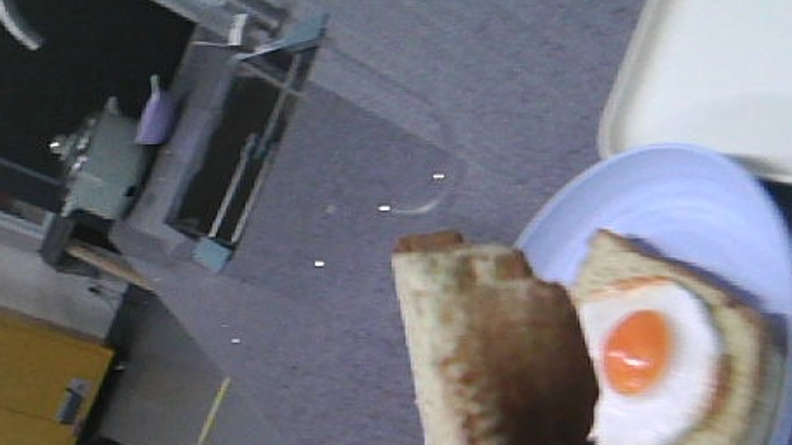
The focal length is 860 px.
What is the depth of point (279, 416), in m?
0.723
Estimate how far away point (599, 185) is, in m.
0.437
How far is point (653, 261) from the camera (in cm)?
38.8
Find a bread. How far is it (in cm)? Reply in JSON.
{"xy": [503, 379], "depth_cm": 9.3}
